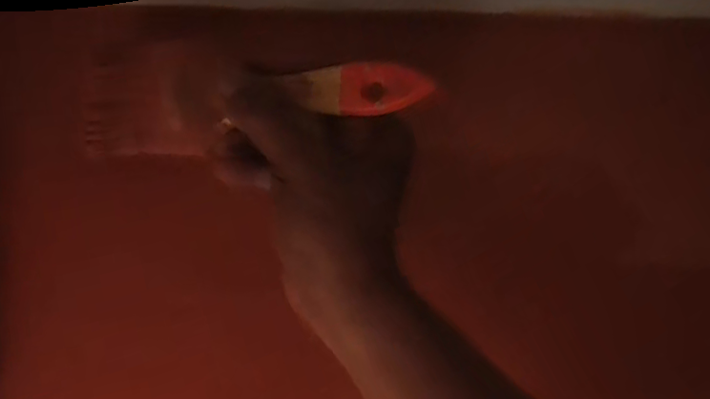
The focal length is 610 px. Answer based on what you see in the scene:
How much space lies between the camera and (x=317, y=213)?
0.958 ft

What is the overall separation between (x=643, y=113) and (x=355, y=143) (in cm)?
27.7

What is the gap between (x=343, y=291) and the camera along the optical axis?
11.58 inches

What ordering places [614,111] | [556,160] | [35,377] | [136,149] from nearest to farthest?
[136,149] → [35,377] → [614,111] → [556,160]

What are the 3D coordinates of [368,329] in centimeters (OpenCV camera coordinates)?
(0.7, 6.2, 29.4)

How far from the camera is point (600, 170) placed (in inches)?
20.62

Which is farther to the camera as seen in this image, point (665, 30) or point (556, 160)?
point (556, 160)

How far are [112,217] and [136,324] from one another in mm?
76

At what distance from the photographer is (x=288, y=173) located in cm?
29.6

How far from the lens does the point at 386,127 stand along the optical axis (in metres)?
0.31

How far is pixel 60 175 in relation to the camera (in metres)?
0.40

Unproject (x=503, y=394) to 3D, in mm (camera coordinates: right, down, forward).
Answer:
(70, 93, 291)

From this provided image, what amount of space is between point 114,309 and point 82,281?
2.9 cm

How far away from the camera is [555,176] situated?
564 millimetres

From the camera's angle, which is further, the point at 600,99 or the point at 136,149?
the point at 600,99

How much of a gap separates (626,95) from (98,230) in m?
0.40

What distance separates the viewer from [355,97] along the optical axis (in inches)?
11.86

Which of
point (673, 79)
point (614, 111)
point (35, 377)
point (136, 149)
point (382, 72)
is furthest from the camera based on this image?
point (614, 111)

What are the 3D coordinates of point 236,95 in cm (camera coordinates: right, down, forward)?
(-6.0, -5.2, 31.1)

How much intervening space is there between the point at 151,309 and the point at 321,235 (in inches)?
7.56

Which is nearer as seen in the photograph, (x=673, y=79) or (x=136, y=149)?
(x=136, y=149)

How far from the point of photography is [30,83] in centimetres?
37.7

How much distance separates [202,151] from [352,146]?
8.9 cm
